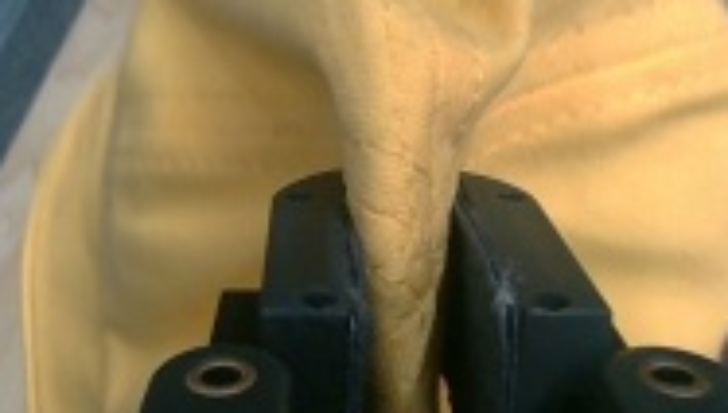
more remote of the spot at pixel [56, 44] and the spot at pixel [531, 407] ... spot at pixel [56, 44]
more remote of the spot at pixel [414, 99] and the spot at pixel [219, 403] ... spot at pixel [414, 99]
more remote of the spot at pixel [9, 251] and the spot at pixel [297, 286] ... spot at pixel [9, 251]
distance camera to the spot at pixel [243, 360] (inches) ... 3
